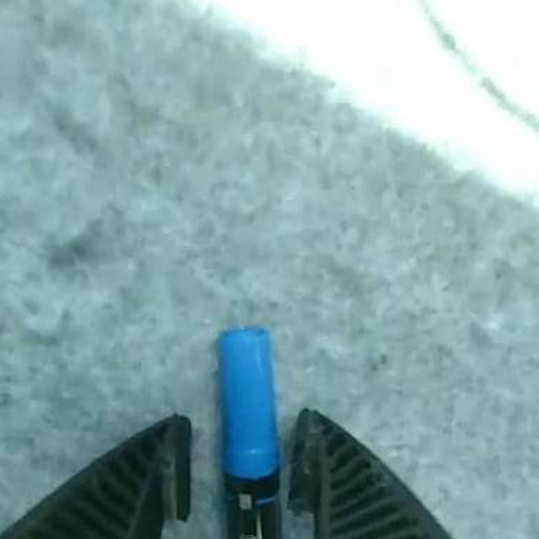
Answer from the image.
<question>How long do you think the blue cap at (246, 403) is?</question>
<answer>About 0.027 m.</answer>
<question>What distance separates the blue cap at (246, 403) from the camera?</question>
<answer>About 0.112 m.</answer>
